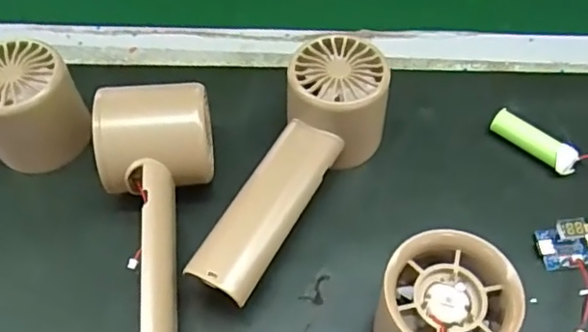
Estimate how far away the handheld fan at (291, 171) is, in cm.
31.0
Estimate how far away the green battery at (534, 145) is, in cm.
34.6
